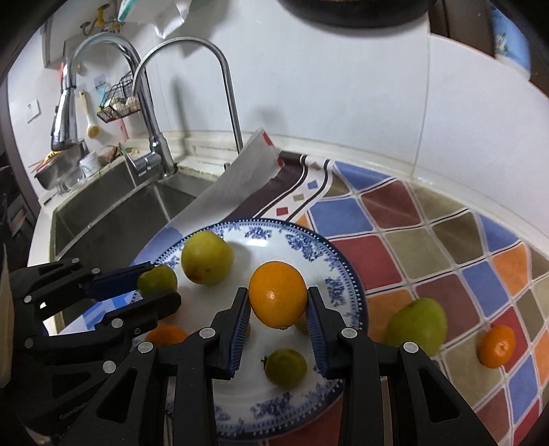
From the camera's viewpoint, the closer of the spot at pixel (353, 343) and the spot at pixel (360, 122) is the spot at pixel (353, 343).
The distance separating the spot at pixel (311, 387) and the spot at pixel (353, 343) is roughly 78 mm.
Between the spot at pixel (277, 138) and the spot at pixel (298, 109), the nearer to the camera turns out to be the spot at pixel (298, 109).
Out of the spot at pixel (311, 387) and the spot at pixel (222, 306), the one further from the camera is the spot at pixel (222, 306).
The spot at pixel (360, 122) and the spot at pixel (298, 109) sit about 96 mm from each other.
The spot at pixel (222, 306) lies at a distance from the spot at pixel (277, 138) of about 277 mm.
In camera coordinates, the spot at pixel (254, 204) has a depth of 288 mm.
